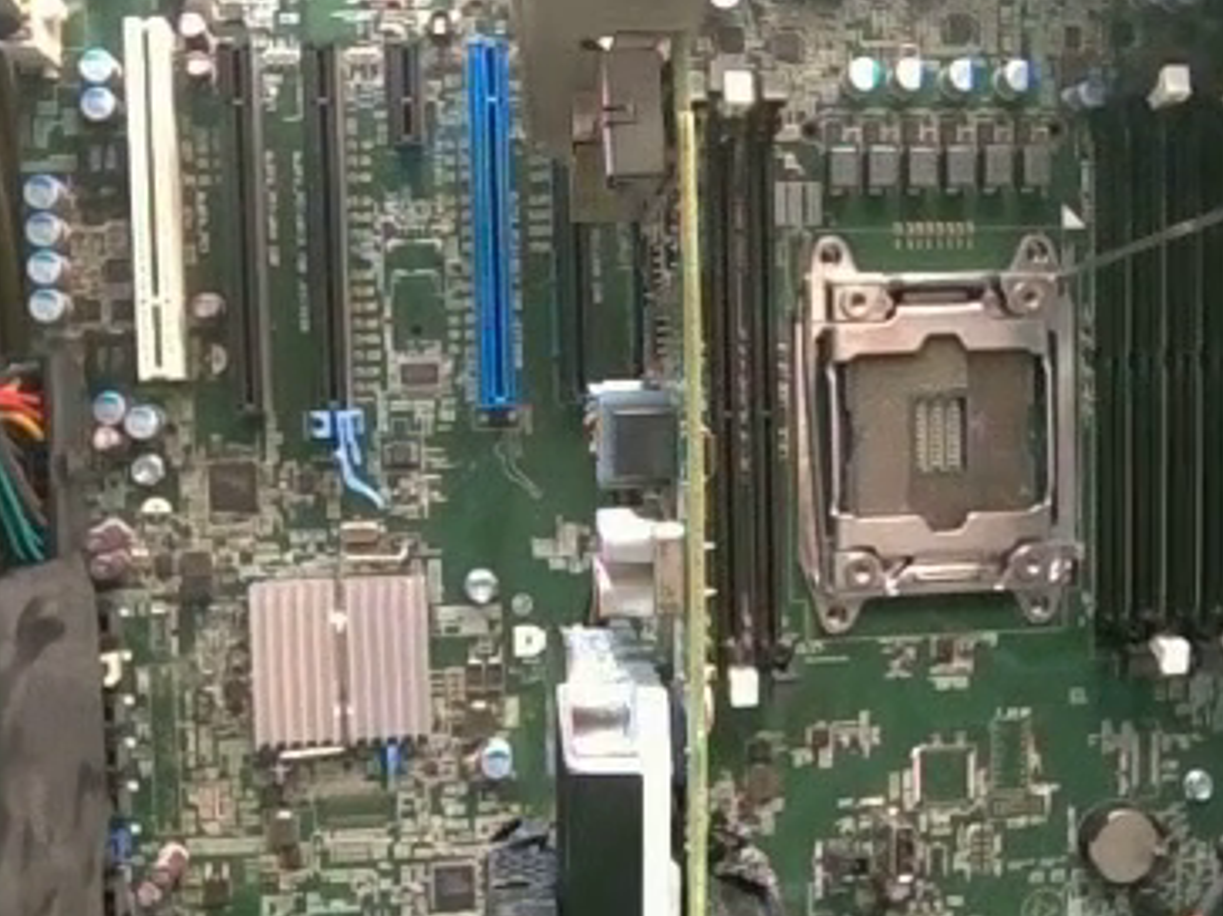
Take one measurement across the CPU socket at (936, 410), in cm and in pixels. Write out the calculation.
Actual size ≈ 8.4 cm
Edge pixels: (934, 275), (939, 595)
Size in pixels = √((939 − 934)² + (595 − 275)²) = 320 px
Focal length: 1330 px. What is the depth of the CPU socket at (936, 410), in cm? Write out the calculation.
Distance from the camera = focal length × actual size ÷ size in pixels = 1330 × 8.4 ÷ 320 = 34.9 cm
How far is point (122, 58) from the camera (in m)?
0.33
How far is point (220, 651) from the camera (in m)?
0.34
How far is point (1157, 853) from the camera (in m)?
0.36
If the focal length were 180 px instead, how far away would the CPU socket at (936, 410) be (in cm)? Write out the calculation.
Distance from the camera = focal length × actual size ÷ size in pixels = 180 × 8.4 ÷ 320 = 4.7 cm
